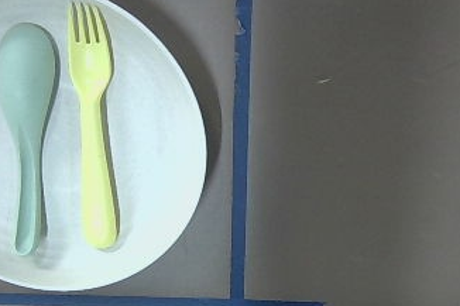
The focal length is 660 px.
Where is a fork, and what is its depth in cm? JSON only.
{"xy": [89, 35], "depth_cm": 39.4}
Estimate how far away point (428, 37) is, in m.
0.40
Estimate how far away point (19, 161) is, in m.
0.43
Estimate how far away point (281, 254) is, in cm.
45.7
